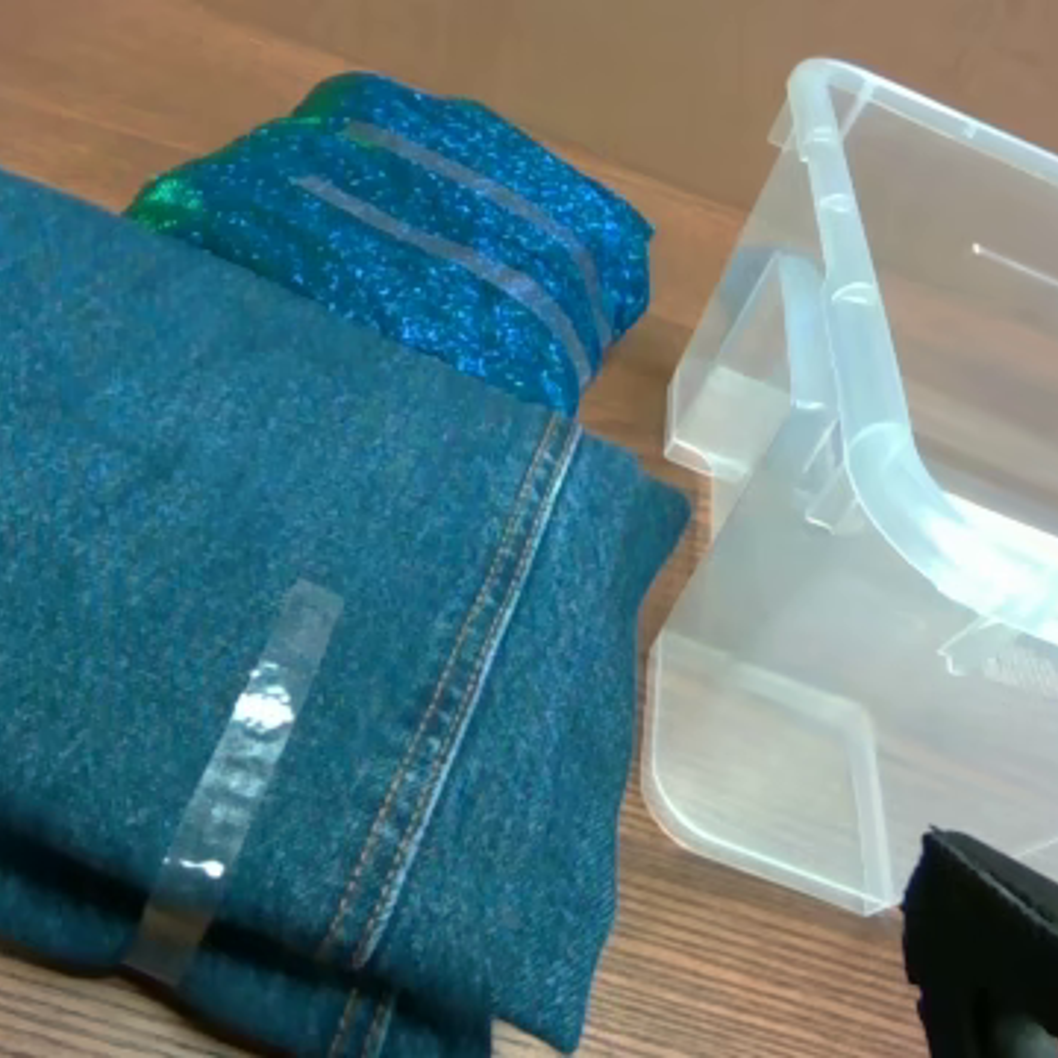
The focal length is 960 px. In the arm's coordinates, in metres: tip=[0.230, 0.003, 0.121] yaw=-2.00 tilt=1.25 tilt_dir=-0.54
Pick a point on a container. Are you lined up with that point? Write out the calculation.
Container: at (1021, 401)
Going straight down, the gripper lands: below the image
Gap right in the image ≈ 0.290 m
Gap up in the image ≈ 0.288 m
Image right, in the arm's axes = (cos(yaw), sin(yaw)) = (cos(-2.00), sin(-2.00)) = (-0.416, -0.909)
Image up, in the arm's axes = (-sin(yaw), cos(yaw)) = (0.909, -0.416)
Move = gap right × image right + gap up × image up = 0.290 × (-0.416, -0.909) + 0.288 × (0.909, -0.416) = (0.141, -0.383) m
Target = tip + move = (0.230, 0.003) + (0.141, -0.383) = (0.371, -0.380) m
Length of the move = √(0.141² + (-0.383)²) = 0.408 m
Lined up (within 0.02 m)? 0.408 ≥ 0.02, so no
